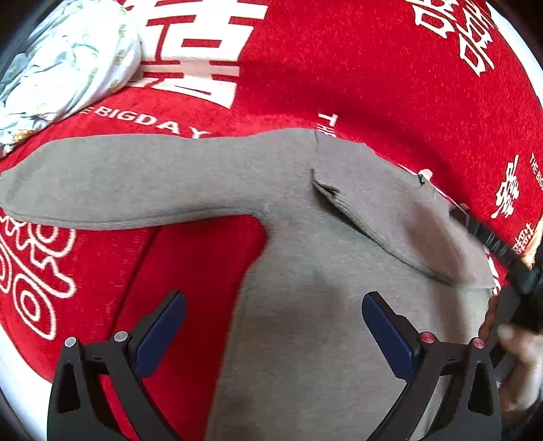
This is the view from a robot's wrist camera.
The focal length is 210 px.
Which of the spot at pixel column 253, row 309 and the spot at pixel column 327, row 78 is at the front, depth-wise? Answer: the spot at pixel column 253, row 309
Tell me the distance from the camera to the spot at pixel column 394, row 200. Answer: 24.2 centimeters
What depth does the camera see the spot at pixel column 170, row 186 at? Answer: 17.1 centimeters
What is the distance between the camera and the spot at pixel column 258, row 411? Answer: 9.6 centimeters
